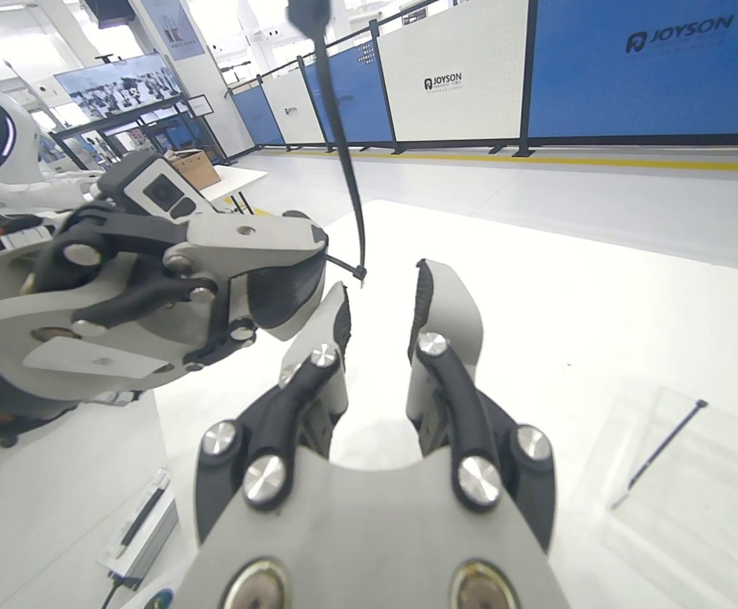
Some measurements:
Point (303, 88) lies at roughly 3.1 m from the camera.
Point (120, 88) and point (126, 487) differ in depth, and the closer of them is point (126, 487).
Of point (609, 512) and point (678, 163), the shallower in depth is point (609, 512).
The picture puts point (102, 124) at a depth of 3.1 m.
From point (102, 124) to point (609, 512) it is 4.7 m.
